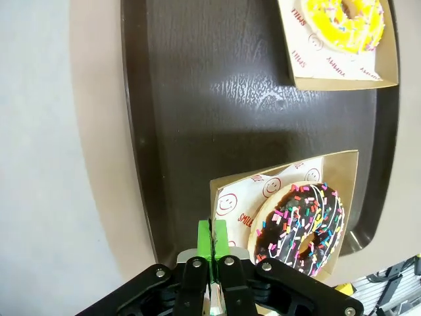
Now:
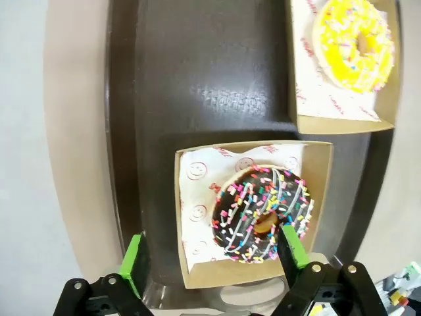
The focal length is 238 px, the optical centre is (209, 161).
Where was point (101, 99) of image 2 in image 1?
[122, 79]
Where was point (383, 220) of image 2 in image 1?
[404, 189]
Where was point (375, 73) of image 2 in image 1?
[366, 32]
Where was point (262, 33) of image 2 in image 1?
[256, 9]
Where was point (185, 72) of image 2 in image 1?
[191, 48]
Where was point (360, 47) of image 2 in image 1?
[350, 11]
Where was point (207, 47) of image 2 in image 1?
[208, 26]
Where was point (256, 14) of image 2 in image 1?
out of view
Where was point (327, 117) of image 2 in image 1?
[327, 79]
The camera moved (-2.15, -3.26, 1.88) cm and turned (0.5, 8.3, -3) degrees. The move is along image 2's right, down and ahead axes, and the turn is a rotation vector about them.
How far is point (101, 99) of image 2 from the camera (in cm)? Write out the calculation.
In image 1: (122, 79)
Lens distortion: too large to triangulate
Estimated depth ≈ 18.6 cm
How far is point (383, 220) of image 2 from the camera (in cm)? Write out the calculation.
In image 1: (404, 189)
Lens distortion: too large to triangulate
Estimated depth ≈ 28.9 cm
